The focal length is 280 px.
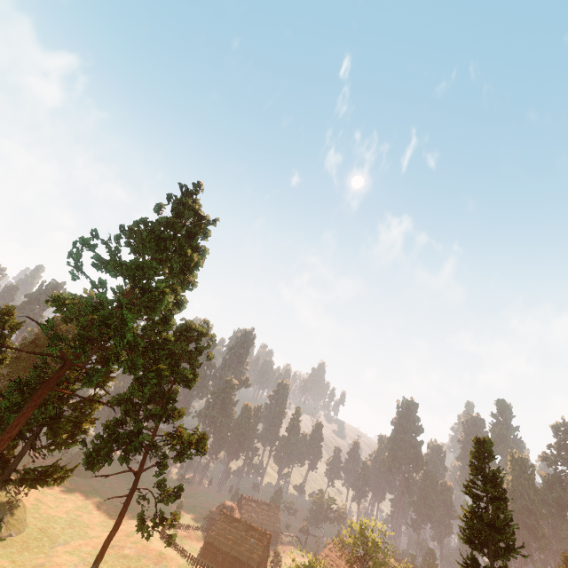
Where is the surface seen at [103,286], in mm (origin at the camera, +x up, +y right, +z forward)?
(-204, -16634, 26156)

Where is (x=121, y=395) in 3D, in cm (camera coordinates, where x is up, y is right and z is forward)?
(-1127, -1648, 2873)

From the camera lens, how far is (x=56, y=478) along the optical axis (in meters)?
29.8

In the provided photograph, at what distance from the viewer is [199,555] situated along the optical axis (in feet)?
195

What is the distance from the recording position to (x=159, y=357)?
91.3 ft

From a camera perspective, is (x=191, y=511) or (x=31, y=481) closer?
(x=31, y=481)

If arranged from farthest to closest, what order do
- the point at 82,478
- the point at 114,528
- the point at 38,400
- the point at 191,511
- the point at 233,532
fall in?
the point at 191,511
the point at 82,478
the point at 233,532
the point at 114,528
the point at 38,400

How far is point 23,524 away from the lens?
43500mm

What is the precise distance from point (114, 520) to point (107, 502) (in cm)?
914

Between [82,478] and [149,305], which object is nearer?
[149,305]

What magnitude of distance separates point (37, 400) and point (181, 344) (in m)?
12.6

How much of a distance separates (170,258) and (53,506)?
2339 inches

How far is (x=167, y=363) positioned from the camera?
27.4m

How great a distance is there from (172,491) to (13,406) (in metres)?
16.1

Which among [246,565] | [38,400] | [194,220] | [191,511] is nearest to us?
[38,400]

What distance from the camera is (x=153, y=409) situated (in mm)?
26438

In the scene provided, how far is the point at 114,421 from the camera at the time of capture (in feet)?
85.3

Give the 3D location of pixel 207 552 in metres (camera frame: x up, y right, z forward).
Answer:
(-56.07, -16.03, 59.31)

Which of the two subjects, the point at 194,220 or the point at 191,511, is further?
the point at 191,511

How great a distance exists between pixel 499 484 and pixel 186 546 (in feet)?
216

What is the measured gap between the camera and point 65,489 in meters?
61.8

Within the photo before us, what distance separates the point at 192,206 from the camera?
34.0m

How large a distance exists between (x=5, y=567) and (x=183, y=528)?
126ft
